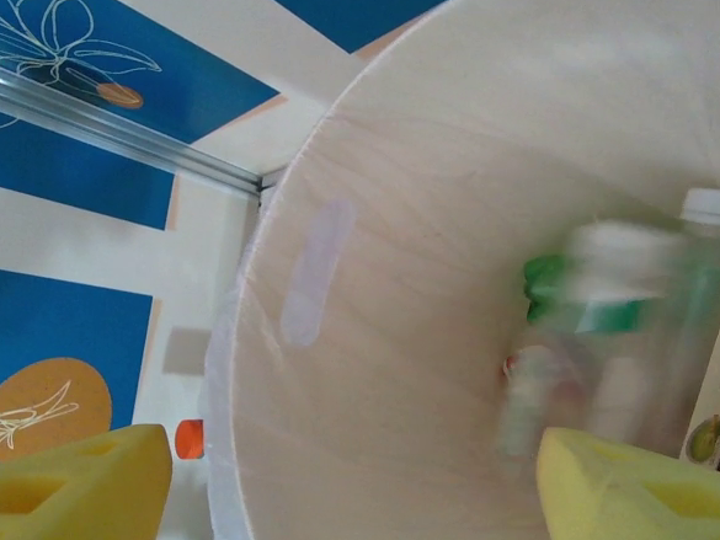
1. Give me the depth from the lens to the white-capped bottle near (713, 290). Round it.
About 27 centimeters from the camera.
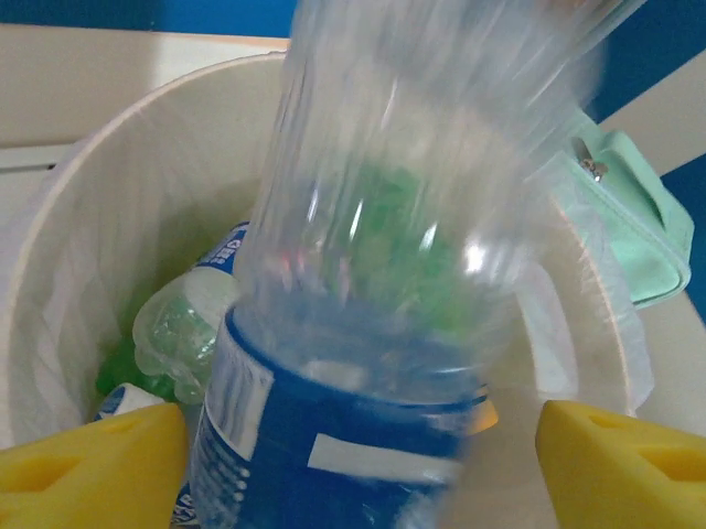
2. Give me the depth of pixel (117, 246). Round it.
About 19 centimeters from the camera.
